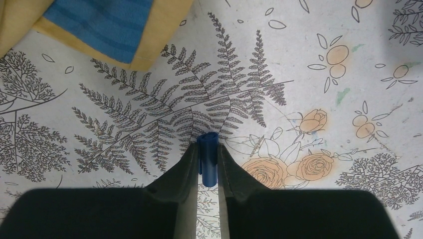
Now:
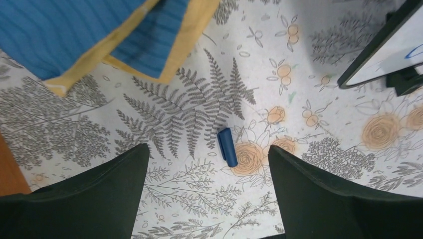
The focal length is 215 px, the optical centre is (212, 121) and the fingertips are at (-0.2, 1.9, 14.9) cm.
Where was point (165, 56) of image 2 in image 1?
[141, 25]
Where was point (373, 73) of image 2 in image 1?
out of view
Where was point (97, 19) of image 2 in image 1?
out of view
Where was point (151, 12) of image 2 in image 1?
out of view
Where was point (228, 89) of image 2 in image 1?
[245, 81]
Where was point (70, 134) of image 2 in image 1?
[7, 139]
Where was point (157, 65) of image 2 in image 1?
[127, 42]
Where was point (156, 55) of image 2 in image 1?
[124, 23]
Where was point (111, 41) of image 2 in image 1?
out of view
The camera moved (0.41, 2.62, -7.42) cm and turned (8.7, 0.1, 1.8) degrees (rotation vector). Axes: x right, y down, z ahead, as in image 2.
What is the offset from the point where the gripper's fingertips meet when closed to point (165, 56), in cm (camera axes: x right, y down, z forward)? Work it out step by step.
In image 1: (141, 25)
Lens distortion: small
Corrected for the turn = (141, 25) rotated by (-8.7, -0.1, -1.8) degrees = (142, 64)
Disparity in x = 142 - 165 = -23 px
Pixels from centre = 142 - 212 = -70 px
Depth = (focal length × move right - pixels from centre × move ahead) / disparity = (215 × 0.41 - (-70) × (-7.42)) / (-23) = (88.15 - 519.4) / (-23) = -431.25 / (-23) = 18.8 cm
Right of the camera = (x - centre x) × depth / focal length = (165 - 212) × 18.8 / 215 = -4.1 cm
Down from the camera = (y - centre y) × depth / focal length = (56 - 121) × 18.8 / 215 = -5.7 cm
Offset = (right, down, depth) - fingertips = (-4.1, -5.7, 18.8) - (-0.2, 1.9, 14.9) = (-3.9, -7.6, 3.9) cm
Between the fingers? no
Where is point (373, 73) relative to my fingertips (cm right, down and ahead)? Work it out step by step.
In image 1: out of view, so can't triangulate
Estimated depth ≈ 16.8 cm
Right of the camera = (x - centre x) × depth / focal length = (373 - 212) × 16.8 / 215 = 12.6 cm
Down from the camera = (y - centre y) × depth / focal length = (73 - 121) × 16.8 / 215 = -3.8 cm
Offset = (right, down, depth) - fingertips = (12.6, -3.8, 16.8) - (-0.2, 1.9, 14.9) = (12.8, -5.7, 1.9) cm
Between the fingers? no
